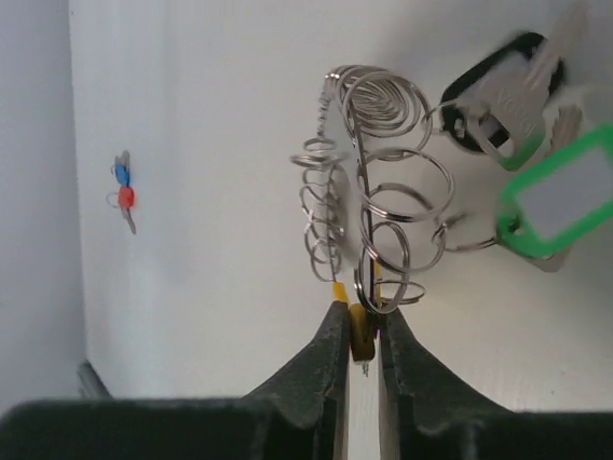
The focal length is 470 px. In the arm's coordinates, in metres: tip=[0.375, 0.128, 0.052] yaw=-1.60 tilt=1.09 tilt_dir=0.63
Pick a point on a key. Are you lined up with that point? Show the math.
Key: at (509, 96)
Spot straight below the gripper: (455, 294)
Error right in the image ≈ 0.028 m
Error up in the image ≈ 0.067 m
Image right, in the arm's axes = (cos(yaw), sin(yaw)) = (cos(-1.60), sin(-1.60)) = (-0.029, -1.000)
Image up, in the arm's axes = (-sin(yaw), cos(yaw)) = (1.000, -0.029)
Move = error right × image right + error up × image up = 0.028 × (-0.029, -1.000) + 0.067 × (1.000, -0.029) = (0.066, -0.030) m
New position = tip + move = (0.375, 0.128) + (0.066, -0.030) = (0.441, 0.098) m
Distance to move = √(0.066² + (-0.030)²) = 0.072 m
Lined up (within 0.02 m)? 0.072 ≥ 0.02, so no
